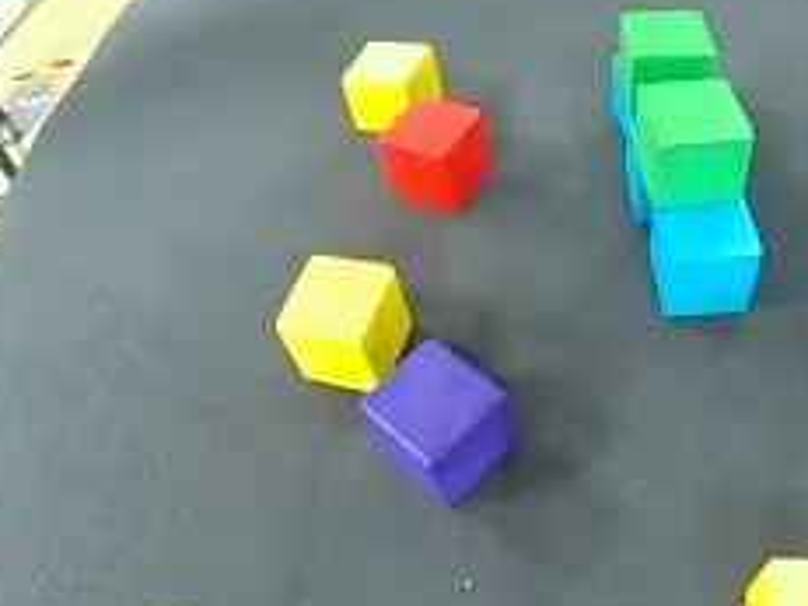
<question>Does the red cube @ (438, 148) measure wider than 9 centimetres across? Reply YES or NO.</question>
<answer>NO.</answer>
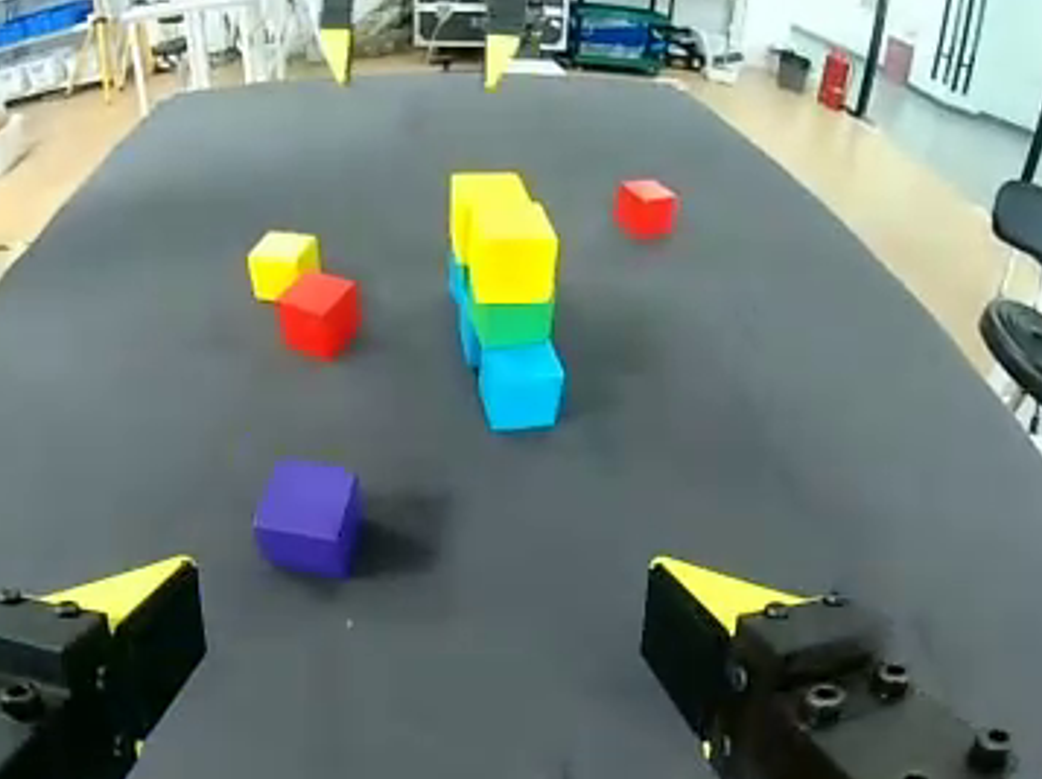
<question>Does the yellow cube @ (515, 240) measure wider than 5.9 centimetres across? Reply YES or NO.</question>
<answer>NO.</answer>
